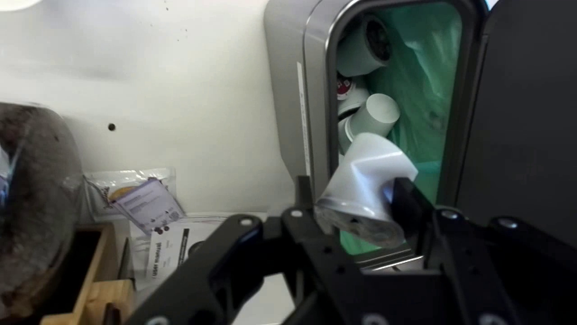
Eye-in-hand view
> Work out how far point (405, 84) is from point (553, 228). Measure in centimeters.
16.4 cm
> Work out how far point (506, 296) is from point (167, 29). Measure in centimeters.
38.6 cm
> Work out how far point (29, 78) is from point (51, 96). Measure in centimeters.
2.5 cm
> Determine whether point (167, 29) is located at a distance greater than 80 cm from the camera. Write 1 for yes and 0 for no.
0
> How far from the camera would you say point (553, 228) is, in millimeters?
Maybe 231 mm.
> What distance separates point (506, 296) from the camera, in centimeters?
Approximately 7.7 cm.
